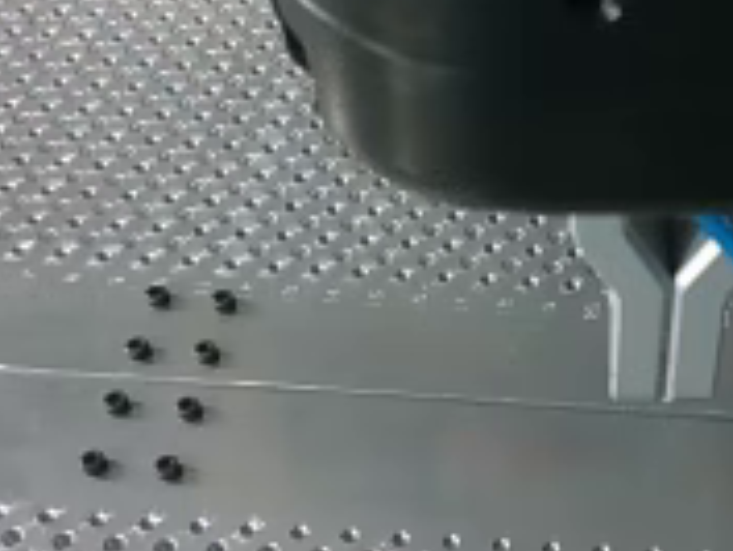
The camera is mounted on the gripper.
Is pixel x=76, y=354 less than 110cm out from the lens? Yes.
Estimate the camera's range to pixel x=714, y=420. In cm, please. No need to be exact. Pixel x=714, y=420 has a depth from the camera of 52cm.
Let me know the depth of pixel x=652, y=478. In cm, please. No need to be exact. The distance from the camera to pixel x=652, y=478 is 50cm.
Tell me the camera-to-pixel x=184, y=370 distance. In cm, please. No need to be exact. The distance between the lens and pixel x=184, y=370 is 57cm.
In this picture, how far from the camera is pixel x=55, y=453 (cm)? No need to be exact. The depth of pixel x=55, y=453 is 55cm.
